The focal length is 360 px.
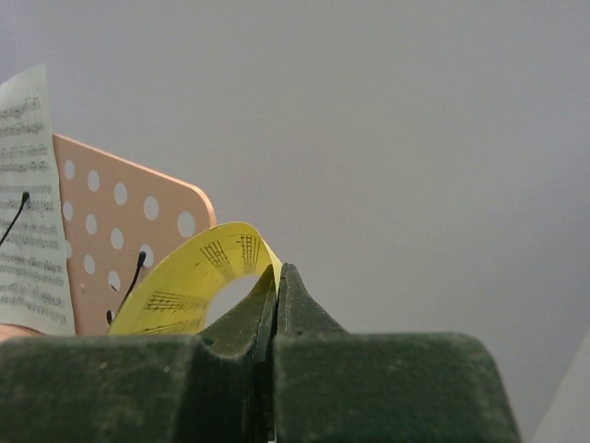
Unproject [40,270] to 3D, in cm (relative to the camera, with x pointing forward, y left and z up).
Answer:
(41.5, 30.0, -5.4)

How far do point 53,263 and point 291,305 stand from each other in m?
0.402

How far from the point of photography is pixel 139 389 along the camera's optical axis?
1.19 inches

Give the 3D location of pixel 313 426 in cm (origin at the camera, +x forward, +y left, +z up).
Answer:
(2.8, -0.1, -1.6)

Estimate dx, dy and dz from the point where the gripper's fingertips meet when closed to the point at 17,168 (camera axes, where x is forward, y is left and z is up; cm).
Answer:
(25.6, 31.2, 8.3)

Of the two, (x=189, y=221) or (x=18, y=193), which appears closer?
(x=189, y=221)

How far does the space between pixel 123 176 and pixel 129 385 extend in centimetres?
31.7

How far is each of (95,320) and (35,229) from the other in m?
0.137

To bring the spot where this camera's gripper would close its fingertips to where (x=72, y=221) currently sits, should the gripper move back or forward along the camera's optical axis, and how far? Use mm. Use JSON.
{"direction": "forward", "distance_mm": 216}

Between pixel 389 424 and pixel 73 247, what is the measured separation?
419 millimetres

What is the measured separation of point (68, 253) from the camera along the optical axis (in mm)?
377

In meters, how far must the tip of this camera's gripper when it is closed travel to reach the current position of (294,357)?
0.118

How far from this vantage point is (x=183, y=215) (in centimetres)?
27.8

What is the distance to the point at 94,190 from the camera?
33.6 cm

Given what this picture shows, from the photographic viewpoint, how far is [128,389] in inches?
1.19

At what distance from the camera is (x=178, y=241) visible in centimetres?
28.4

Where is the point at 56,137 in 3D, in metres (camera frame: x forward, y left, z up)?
(0.355, 0.240, 0.086)

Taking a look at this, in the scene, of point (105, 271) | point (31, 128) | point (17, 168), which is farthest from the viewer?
point (17, 168)

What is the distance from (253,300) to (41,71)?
1.259 feet

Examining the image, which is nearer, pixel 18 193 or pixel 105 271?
pixel 105 271

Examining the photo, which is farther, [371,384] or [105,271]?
[105,271]

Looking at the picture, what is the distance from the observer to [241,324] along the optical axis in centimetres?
8.4

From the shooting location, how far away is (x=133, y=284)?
1.048 ft

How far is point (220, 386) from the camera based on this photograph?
0.147ft

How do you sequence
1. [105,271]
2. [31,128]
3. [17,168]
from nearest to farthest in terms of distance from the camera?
[105,271] < [31,128] < [17,168]

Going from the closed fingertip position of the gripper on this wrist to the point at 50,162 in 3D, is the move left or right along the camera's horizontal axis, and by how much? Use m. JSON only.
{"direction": "left", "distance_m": 0.248}

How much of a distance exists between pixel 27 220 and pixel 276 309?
44.3 centimetres
